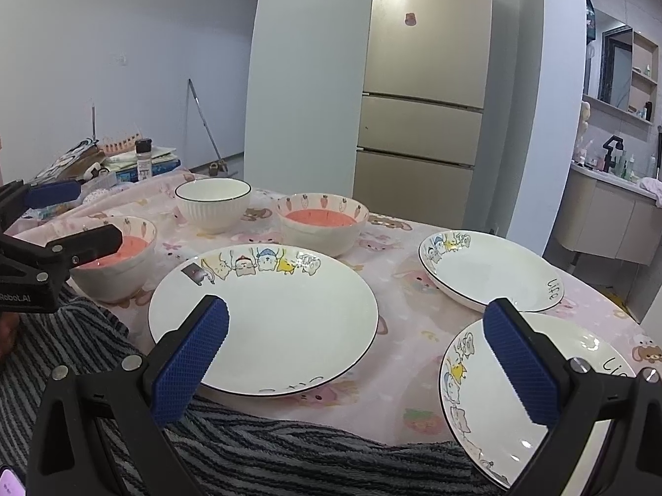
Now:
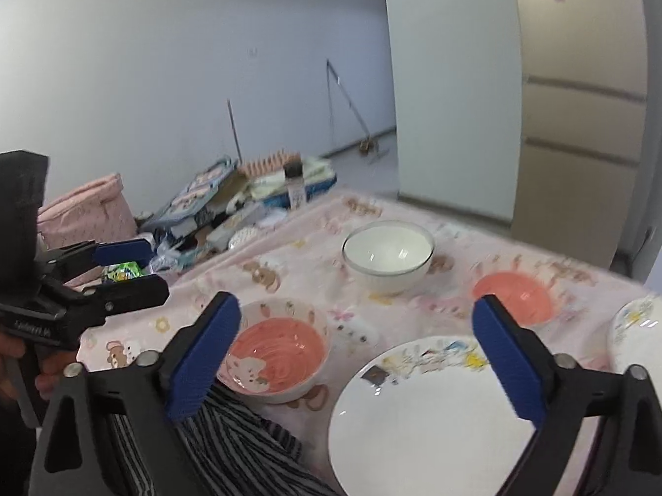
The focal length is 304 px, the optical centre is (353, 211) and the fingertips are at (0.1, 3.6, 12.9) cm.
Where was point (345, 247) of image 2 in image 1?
[178, 189]
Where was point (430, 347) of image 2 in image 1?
[243, 253]
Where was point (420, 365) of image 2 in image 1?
[236, 269]
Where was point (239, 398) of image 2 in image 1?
[79, 294]
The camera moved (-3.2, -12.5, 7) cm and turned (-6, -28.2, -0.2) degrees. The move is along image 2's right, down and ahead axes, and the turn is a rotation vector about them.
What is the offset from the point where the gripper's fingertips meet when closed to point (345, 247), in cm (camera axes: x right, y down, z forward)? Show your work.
Same point in image 1: (178, 189)
Lens distortion: large, but it has little effect on this depth
Corrected for the turn = (178, 189) rotated by (6, 28.2, 0.2) degrees = (343, 161)
Disparity in y = 161 − 247 = -86 px
Pixels from centre = 161 − 211 = -50 px
Depth = (focal length × move down − pixels from centre × move ahead) ÷ disparity = (304 × (-12.5) − (-50) × 7) ÷ (-86) = (-3800 − (-350)) ÷ (-86) = -3450 ÷ (-86) = 40.1 cm
Right of the camera = (x − centre x) × depth ÷ focal length = (345 − 353) × 40.1 ÷ 304 = -1.1 cm
Down from the camera = (y − centre y) × depth ÷ focal length = (247 − 211) × 40.1 ÷ 304 = 4.7 cm
From the fingertips = (right, down, depth) − fingertips = (-1.1, 4.7, 40.1) − (0.1, 3.6, 12.9) = (-1.2, 1.1, 27.2) cm
Between the fingers? no
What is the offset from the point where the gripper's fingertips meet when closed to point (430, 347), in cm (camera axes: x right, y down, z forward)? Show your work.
Same point in image 1: (243, 253)
Lens distortion: too large to triangulate
Estimated depth ≈ 27.8 cm
Right of the camera ≈ 7.8 cm
Down from the camera ≈ 13.8 cm
From the fingertips = (right, down, depth) − fingertips = (7.8, 13.8, 27.8) − (0.1, 3.6, 12.9) = (7.7, 10.2, 14.9) cm
Between the fingers? no
